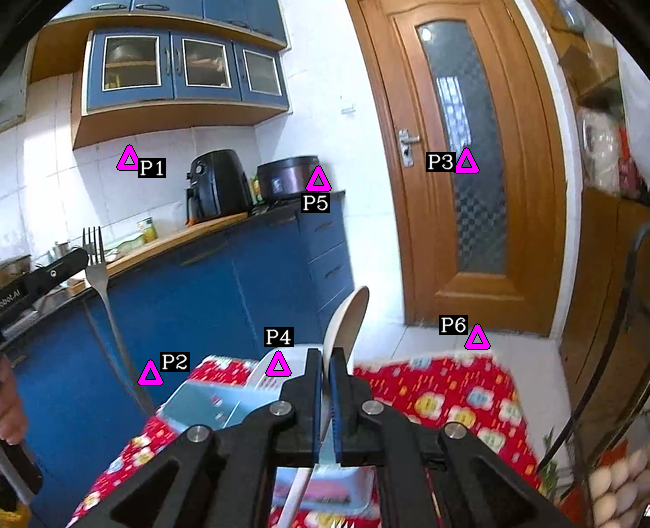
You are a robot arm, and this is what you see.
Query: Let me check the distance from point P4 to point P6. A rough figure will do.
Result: Roughly 125 cm
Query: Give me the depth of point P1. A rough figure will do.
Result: Roughly 88 cm
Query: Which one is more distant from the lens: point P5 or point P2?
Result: Point P5
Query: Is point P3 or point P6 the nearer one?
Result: Point P3
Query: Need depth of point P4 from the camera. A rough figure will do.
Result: Roughly 37 cm
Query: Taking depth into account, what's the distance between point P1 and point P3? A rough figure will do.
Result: Roughly 150 cm
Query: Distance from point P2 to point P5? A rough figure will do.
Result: Roughly 107 cm
